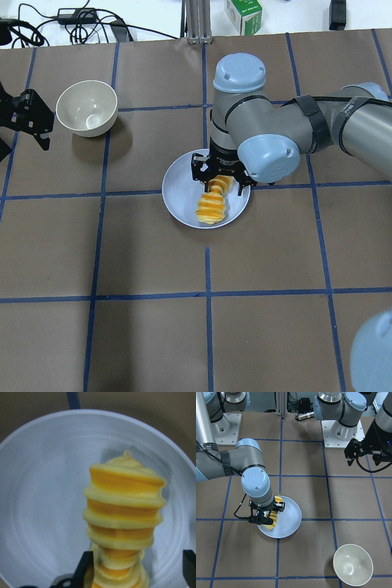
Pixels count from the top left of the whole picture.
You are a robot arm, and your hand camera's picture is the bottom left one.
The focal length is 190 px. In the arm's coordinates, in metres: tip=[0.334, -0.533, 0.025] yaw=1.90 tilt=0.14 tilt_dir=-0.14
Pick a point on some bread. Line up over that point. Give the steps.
Bread: pixel (122, 510)
Going straight down, the gripper lands at: (137, 558)
Offset right in the picture ≈ -0.010 m
Offset up in the picture ≈ 0.050 m
Picture right, in the arm's axes = (cos(yaw), sin(yaw)) = (cos(1.90), sin(1.90)) = (-0.323, 0.946)
Picture up, in the arm's axes = (-sin(yaw), cos(yaw)) = (-0.946, -0.323)
Move = offset right · picture right + offset up · picture up = -0.010 · (-0.323, 0.946) + 0.050 · (-0.946, -0.323) = (-0.044, -0.026) m
Goal = tip + move = (0.334, -0.533) + (-0.044, -0.026) = (0.290, -0.559) m
Distance to move = √((-0.044)² + (-0.026)²) = 0.051 m
Lined up already (within 0.02 m)? 0.051 ≥ 0.02, so no
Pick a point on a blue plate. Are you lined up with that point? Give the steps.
Blue plate: pixel (41, 493)
Going straight down, the gripper lands at: (137, 558)
Offset right in the picture ≈ -0.091 m
Offset up in the picture ≈ 0.050 m
Picture right, in the arm's axes = (cos(yaw), sin(yaw)) = (cos(1.90), sin(1.90)) = (-0.323, 0.946)
Picture up, in the arm's axes = (-sin(yaw), cos(yaw)) = (-0.946, -0.323)
Move = offset right · picture right + offset up · picture up = -0.091 · (-0.323, 0.946) + 0.050 · (-0.946, -0.323) = (-0.018, -0.102) m
Goal = tip + move = (0.334, -0.533) + (-0.018, -0.102) = (0.316, -0.635) m
Distance to move = √((-0.018)² + (-0.102)²) = 0.104 m
Lined up (within 0.02 m)? 0.104 ≥ 0.02, so no
